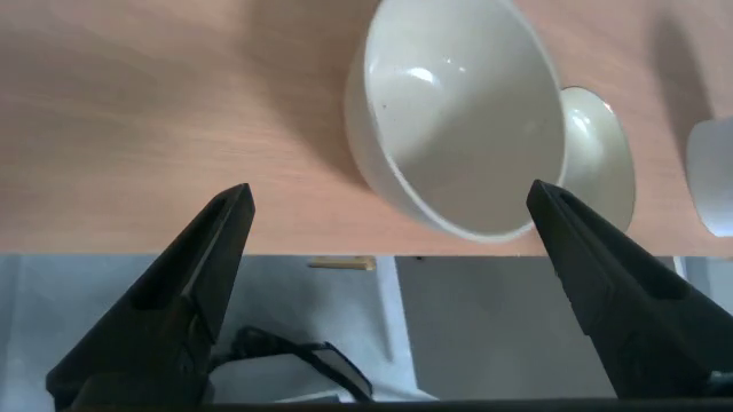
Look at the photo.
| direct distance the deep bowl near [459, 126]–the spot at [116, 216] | 8.0 inches |
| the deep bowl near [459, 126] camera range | 10.0 inches |
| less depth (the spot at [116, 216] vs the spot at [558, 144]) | the spot at [116, 216] |
